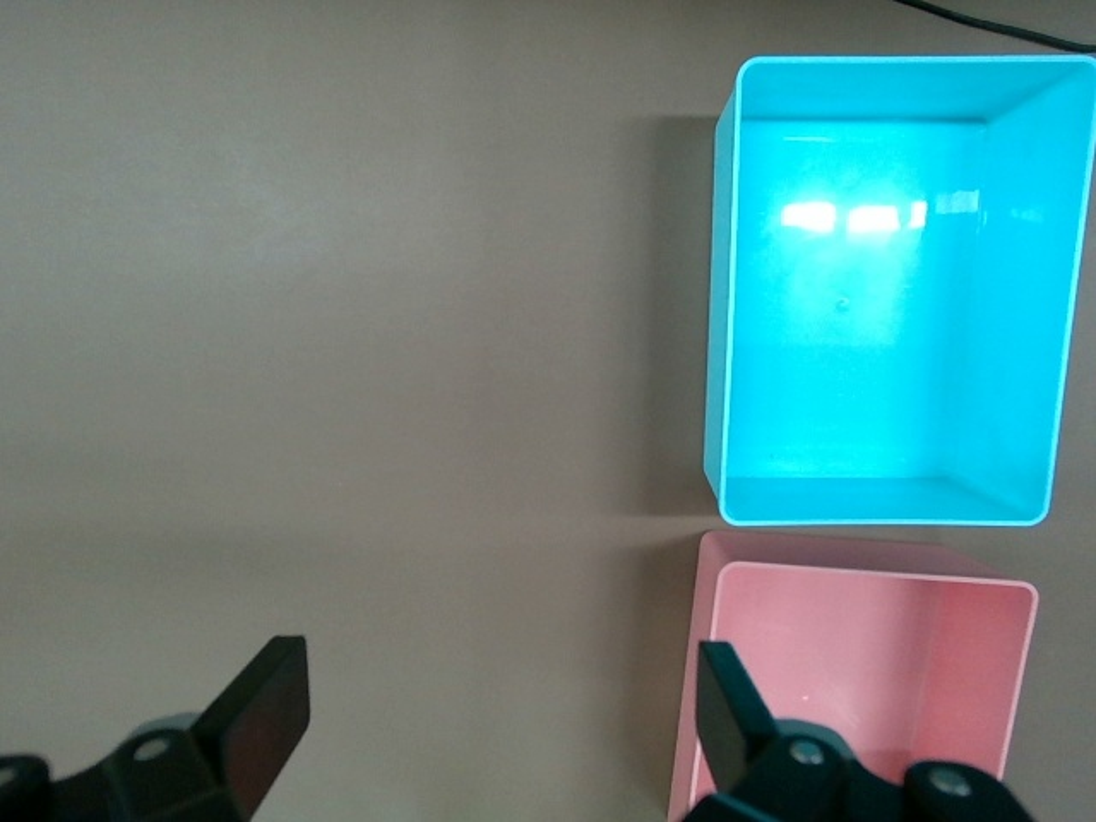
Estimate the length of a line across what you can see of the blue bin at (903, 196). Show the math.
Physical span ≈ 31.3 cm
Edges: (891, 521), (908, 59)
Span in the image = √((908 - 891)² + (521 - 59)²) = 462 px
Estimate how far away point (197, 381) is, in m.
0.564
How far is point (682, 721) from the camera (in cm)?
60.1
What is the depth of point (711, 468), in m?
0.528
